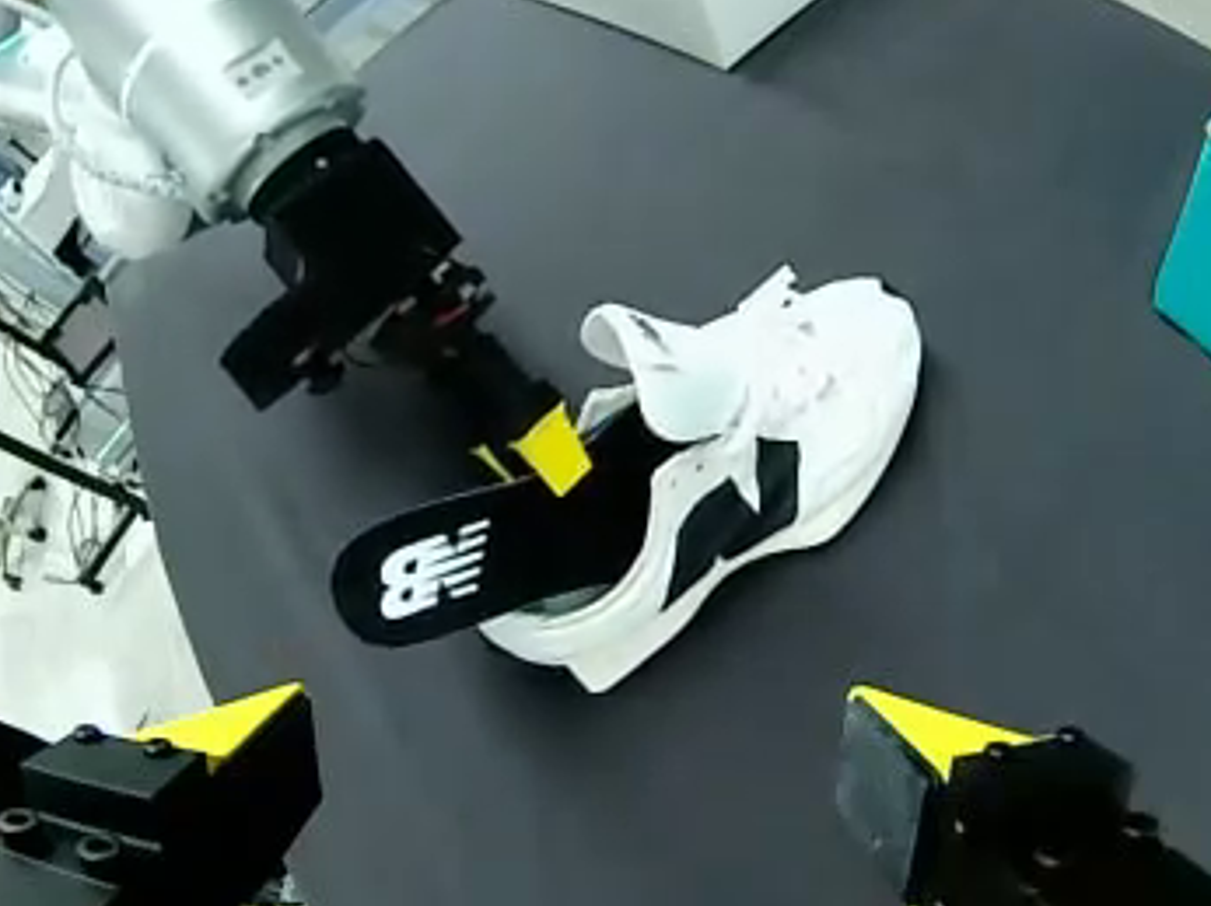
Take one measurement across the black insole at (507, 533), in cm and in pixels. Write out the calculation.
Actual size ≈ 6.2 cm
Edge pixels: (485, 486), (538, 600)
Size in the image = √((538 - 485)² + (600 - 486)²) = 126 px
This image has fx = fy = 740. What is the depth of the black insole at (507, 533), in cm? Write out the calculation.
Depth = focal length × actual size / size in the image = 740 × 6.2 / 126 = 36.4 cm
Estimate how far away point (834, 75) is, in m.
0.53
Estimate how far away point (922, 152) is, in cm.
46.4
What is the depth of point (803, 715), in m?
0.36
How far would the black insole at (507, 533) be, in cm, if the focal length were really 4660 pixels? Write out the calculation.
Depth = focal length × actual size / size in the image = 4660 × 6.2 / 126 = 229.3 cm
